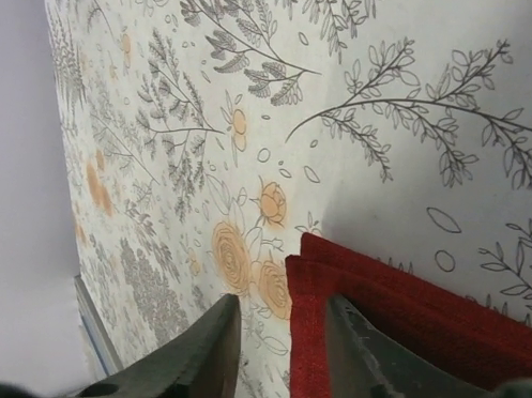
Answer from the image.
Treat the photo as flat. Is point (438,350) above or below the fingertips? Below.
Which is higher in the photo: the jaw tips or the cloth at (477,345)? The jaw tips.
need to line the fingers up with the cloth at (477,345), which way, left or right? Right.
